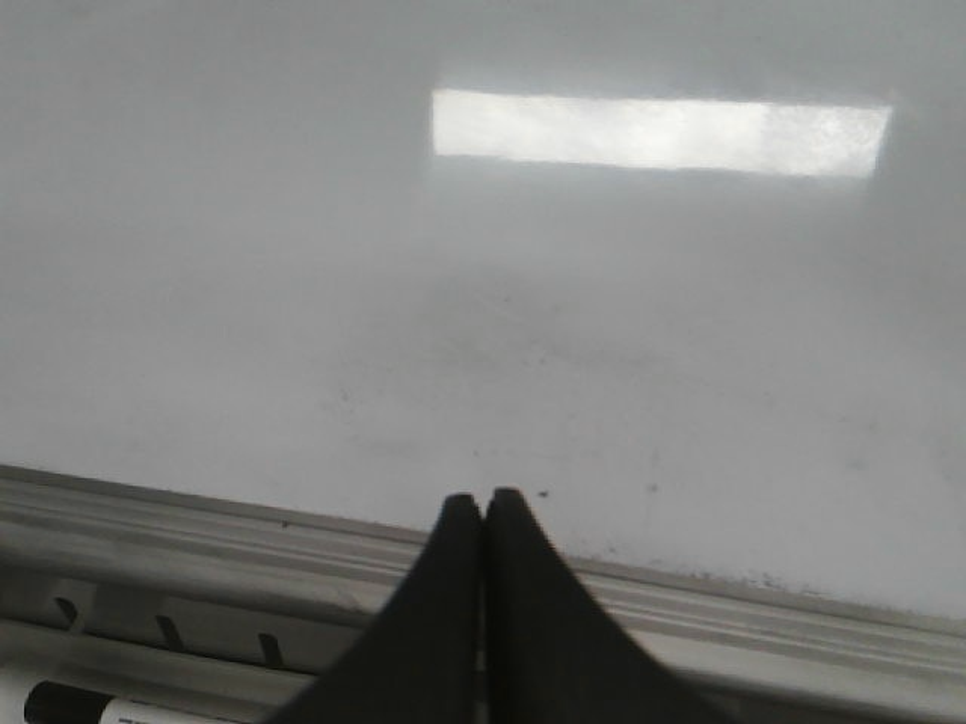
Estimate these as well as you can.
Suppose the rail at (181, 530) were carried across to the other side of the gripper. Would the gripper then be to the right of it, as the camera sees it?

no

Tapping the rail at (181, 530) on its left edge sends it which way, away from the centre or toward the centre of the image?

toward the centre

